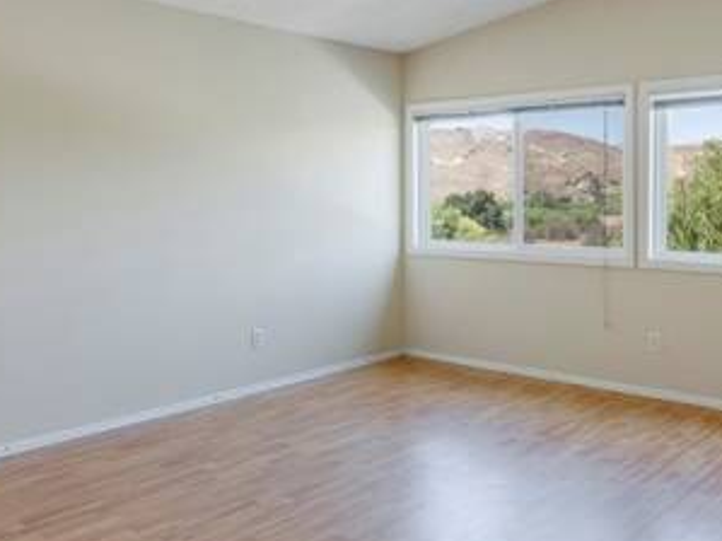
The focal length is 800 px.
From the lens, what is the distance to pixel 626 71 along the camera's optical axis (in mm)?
4680

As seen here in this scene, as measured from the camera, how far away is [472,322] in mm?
5720

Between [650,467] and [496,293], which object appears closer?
[650,467]

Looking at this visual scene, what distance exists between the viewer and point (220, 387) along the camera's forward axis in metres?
5.09

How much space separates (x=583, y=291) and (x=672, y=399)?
86 cm

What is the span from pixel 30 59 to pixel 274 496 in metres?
2.45

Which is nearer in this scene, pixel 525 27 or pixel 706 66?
pixel 706 66

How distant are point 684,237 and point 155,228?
310 cm

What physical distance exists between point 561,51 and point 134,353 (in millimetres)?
3165

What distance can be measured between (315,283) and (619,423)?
2.23m

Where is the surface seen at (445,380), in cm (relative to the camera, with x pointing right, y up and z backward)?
(59, -71, -540)

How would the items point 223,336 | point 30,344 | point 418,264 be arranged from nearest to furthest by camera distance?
point 30,344 < point 223,336 < point 418,264

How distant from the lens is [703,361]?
4.52 metres

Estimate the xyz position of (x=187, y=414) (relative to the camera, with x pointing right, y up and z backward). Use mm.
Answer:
(-941, -786, -4848)

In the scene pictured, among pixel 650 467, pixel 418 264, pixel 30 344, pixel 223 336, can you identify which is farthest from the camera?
pixel 418 264

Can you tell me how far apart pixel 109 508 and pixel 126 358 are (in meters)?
1.28

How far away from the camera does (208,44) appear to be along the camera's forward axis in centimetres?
483

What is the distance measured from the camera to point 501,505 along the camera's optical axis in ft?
11.0

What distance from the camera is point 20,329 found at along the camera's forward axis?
168 inches

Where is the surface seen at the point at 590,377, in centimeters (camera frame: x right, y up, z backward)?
(149, -68, -507)

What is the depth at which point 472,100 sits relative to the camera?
5.56 metres

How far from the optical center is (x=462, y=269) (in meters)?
5.76

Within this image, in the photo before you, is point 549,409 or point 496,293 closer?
point 549,409
